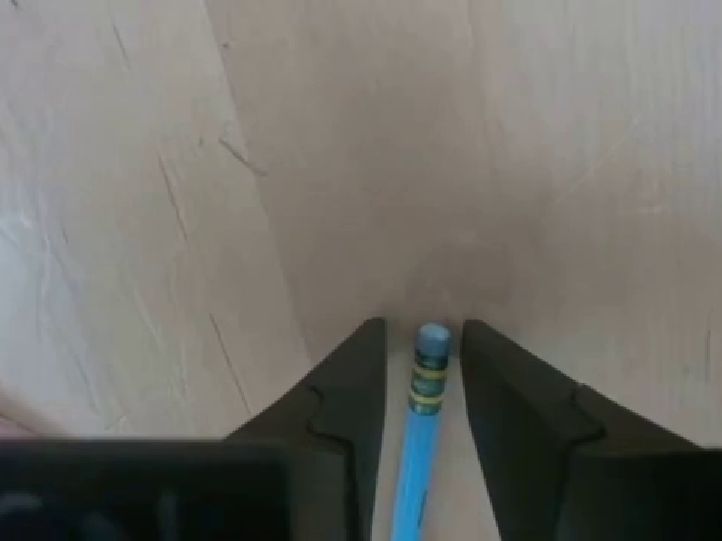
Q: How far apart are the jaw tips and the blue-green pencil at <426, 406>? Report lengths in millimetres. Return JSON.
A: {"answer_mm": 12}
